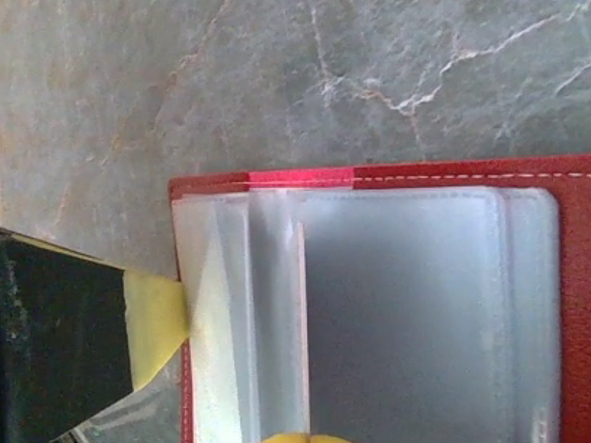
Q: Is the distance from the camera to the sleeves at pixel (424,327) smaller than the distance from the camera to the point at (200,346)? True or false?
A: true
